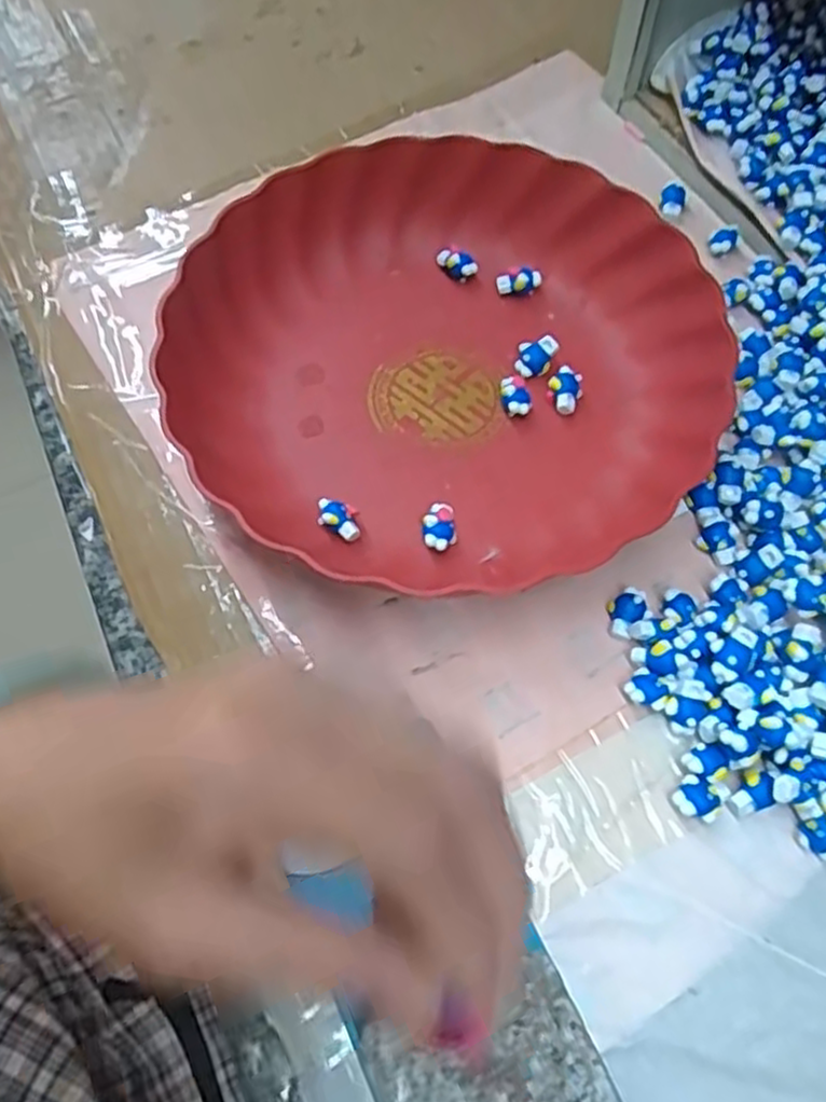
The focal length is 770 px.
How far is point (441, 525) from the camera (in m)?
0.333
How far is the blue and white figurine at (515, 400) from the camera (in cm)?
37.1
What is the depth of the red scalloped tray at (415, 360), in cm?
36.6
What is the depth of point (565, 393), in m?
0.368
